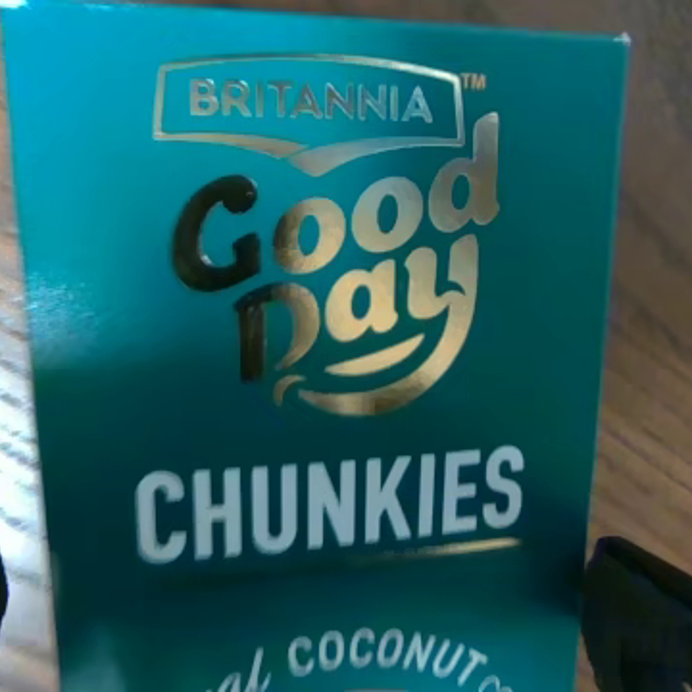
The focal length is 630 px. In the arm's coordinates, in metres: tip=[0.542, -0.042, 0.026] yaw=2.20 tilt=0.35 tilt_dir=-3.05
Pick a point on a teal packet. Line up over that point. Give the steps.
Teal packet: pixel (318, 183)
Where the gripper would land: (281, 567)
Offset right in the image ≈ 0.003 m
Offset up in the image ≈ 0.056 m
Image right, in the arm's axes = (cos(yaw), sin(yaw)) = (cos(2.20), sin(2.20)) = (-0.589, 0.808)
Image up, in the arm's axes = (-sin(yaw), cos(yaw)) = (-0.808, -0.589)
Move = offset right · image right + offset up · image up = 0.003 · (-0.589, 0.808) + 0.056 · (-0.808, -0.589) = (-0.047, -0.031) m
Goal = tip + move = (0.542, -0.042) + (-0.047, -0.031) = (0.495, -0.073) m
Distance to move = √((-0.047)² + (-0.031)²) = 0.056 m
Lined up already (within 0.02 m)? 0.056 ≥ 0.02, so no
